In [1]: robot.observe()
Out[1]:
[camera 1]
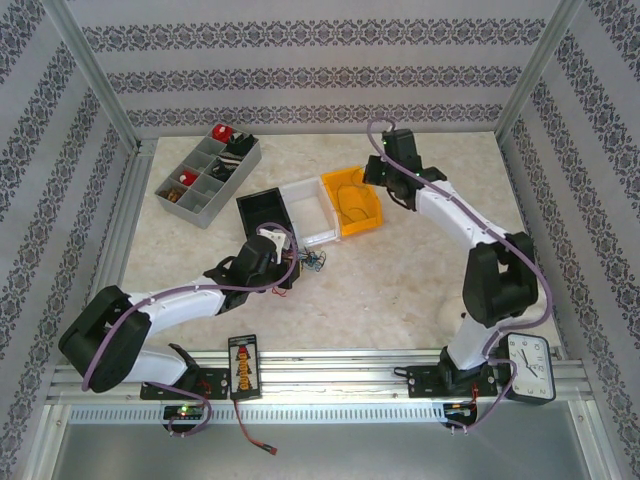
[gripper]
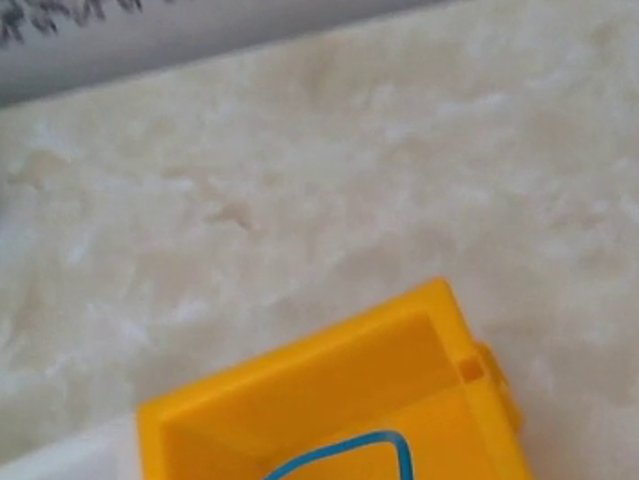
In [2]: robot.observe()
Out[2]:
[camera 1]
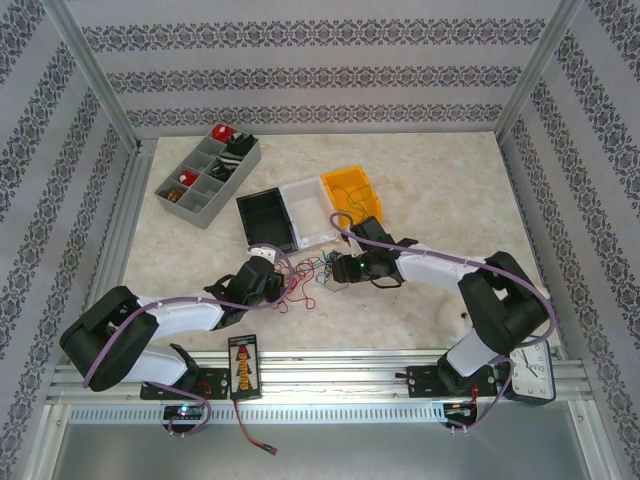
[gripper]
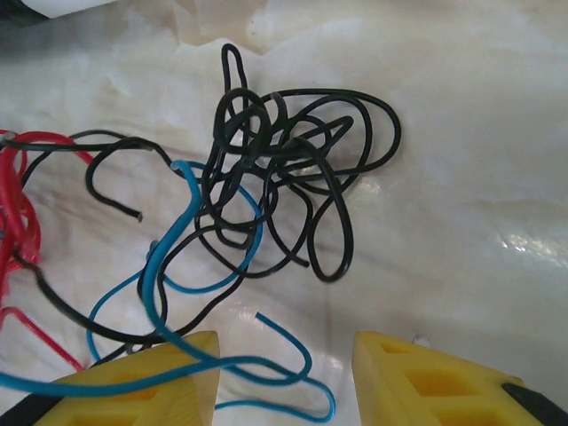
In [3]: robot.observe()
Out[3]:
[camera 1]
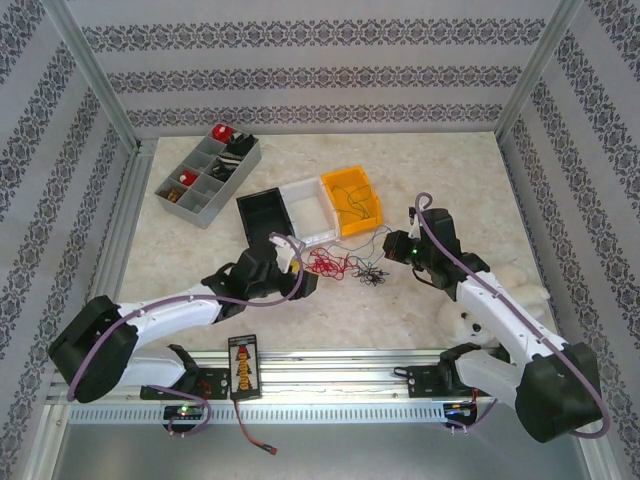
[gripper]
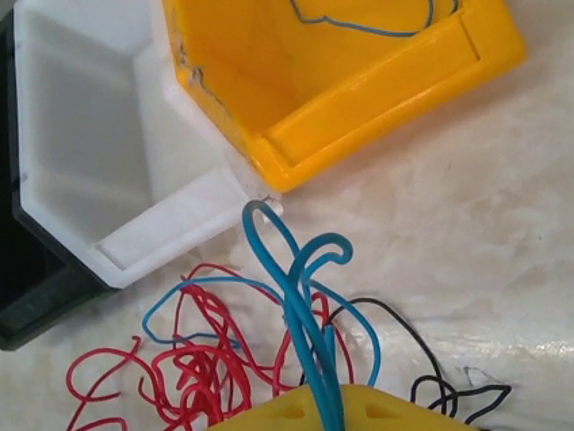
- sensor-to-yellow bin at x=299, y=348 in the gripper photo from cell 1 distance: 242 mm.
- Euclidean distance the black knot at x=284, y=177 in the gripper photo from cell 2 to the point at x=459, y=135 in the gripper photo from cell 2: 50 mm.
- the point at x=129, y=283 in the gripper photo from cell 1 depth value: 393 mm.
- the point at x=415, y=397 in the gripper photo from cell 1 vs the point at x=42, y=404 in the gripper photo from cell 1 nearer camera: The point at x=415, y=397 in the gripper photo from cell 1.
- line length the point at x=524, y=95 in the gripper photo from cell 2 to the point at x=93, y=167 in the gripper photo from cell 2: 150 mm.
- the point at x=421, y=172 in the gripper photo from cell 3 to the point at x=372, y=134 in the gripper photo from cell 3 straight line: 32 mm.
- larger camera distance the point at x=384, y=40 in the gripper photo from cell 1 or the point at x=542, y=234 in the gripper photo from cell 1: The point at x=384, y=40 in the gripper photo from cell 1.
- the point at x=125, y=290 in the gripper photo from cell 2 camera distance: 144 mm.
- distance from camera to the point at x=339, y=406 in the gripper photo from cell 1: 275 mm.
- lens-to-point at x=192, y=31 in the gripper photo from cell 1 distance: 446 mm.
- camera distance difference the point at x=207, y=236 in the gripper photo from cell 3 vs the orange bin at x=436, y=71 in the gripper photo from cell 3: 72 mm.
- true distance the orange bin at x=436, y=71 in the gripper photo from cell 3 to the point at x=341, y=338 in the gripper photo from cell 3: 124 mm.
